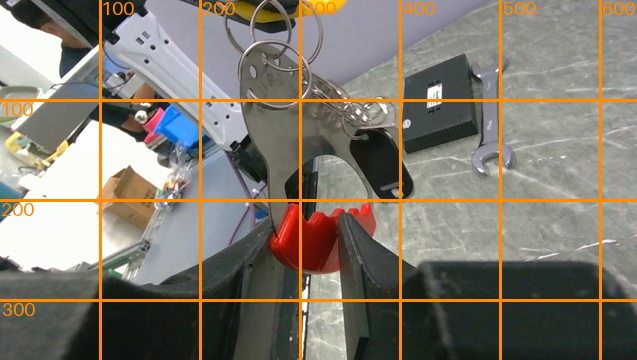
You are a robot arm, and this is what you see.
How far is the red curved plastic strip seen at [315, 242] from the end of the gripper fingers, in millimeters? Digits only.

19

